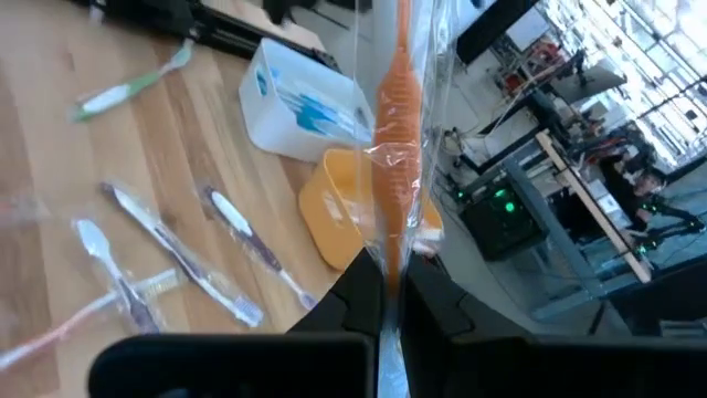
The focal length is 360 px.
Straight-line distance, the orange toothbrush at (x=398, y=101) to the point at (x=598, y=247), in m? 3.303
The orange toothbrush at (x=398, y=101) — depth, in m? 0.092
Of the point at (x=598, y=247) and the point at (x=50, y=115), which has the smaller depth? point at (x=50, y=115)
From the camera, how far is the point at (x=244, y=178), in m? 0.432
Which would the camera see as farther away: the point at (x=682, y=39) or the point at (x=600, y=229)? point at (x=682, y=39)
The point at (x=80, y=86) vs the point at (x=173, y=67), which is nearer the lens? point at (x=80, y=86)
